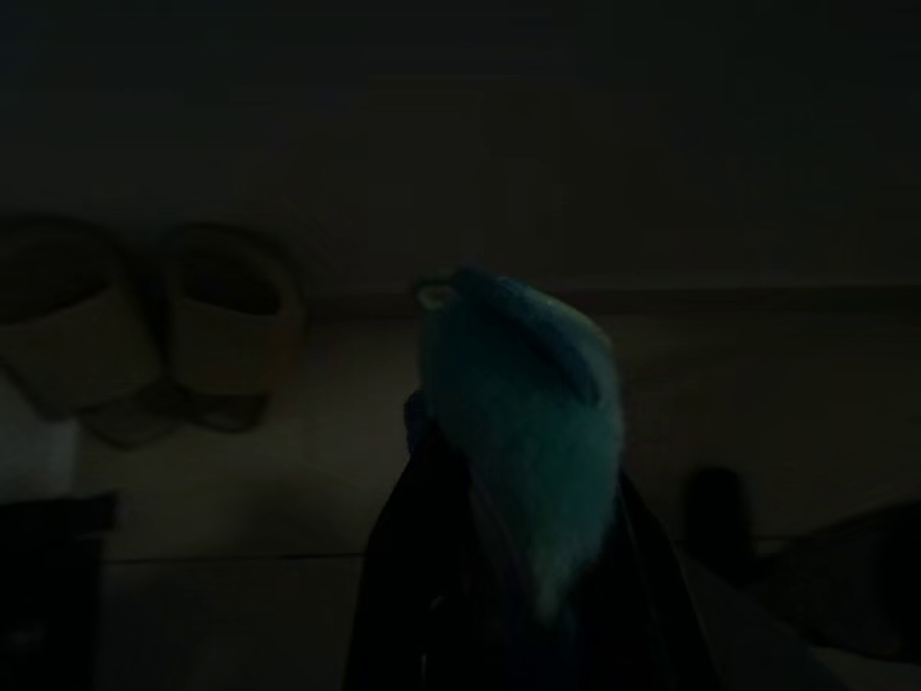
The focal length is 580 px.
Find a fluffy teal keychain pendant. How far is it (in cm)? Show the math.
Position in the image: (520, 377)
Edges: (465, 457), (620, 418)
Size in pixels = sqrt((620 - 465)^2 + (457 - 418)^2) = 160 px
Real size: about 1.9 cm
Depth = focal length * real size / size in pixels = 580 * 1.9 / 160 = 6.9 cm
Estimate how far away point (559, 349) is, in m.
0.068
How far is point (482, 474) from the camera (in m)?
0.067
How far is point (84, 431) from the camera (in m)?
0.544
